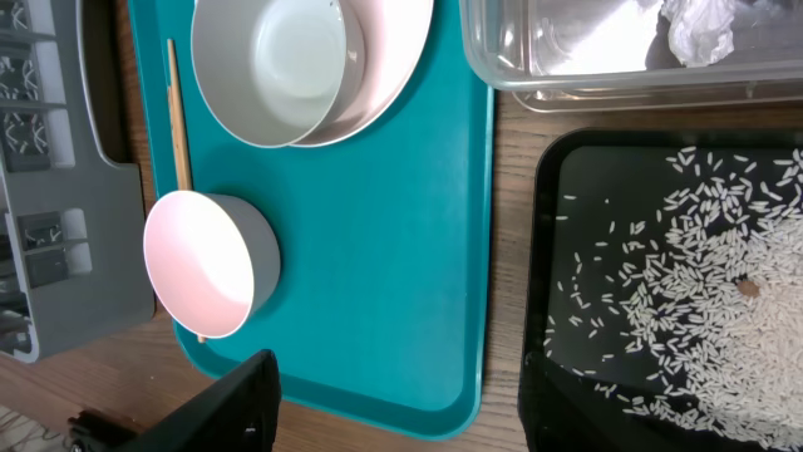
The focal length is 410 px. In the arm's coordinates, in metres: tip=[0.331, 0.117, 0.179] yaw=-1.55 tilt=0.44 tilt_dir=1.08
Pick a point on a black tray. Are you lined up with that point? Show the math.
Black tray: pixel (600, 165)
Spot straight below the gripper: (508, 220)
Error right in the image: about 0.050 m
Error up in the image: about 0.037 m
Image right, in the arm's axes = (cos(yaw), sin(yaw)) = (cos(-1.55), sin(-1.55)) = (0.021, -1.000)
Image up, in the arm's axes = (-sin(yaw), cos(yaw)) = (1.000, 0.021)
Move = error right * image right + error up * image up = 0.050 * (0.021, -1.000) + 0.037 * (1.000, 0.021) = (0.038, -0.049) m
New position = tip + move = (0.331, 0.117) + (0.038, -0.049) = (0.369, 0.068) m
Distance to move = sqrt(0.038^2 + (-0.049)^2) = 0.062 m
Lined up (within 0.02 m)? 0.062 >= 0.02, so no
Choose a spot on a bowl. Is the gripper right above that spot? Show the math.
Bowl: pixel (277, 48)
Spot straight below the gripper: (508, 220)
Error right in the image: about -0.170 m
Error up in the image: about 0.114 m
Image right, in the arm's axes = (cos(yaw), sin(yaw)) = (cos(-1.55), sin(-1.55)) = (0.021, -1.000)
Image up, in the arm's axes = (-sin(yaw), cos(yaw)) = (1.000, 0.021)
Move = error right * image right + error up * image up = -0.170 * (0.021, -1.000) + 0.114 * (1.000, 0.021) = (0.110, 0.172) m
New position = tip + move = (0.331, 0.117) + (0.110, 0.172) = (0.441, 0.289) m
Distance to move = sqrt(0.110^2 + 0.172^2) = 0.204 m
Lined up (within 0.02 m)? 0.204 >= 0.02, so no
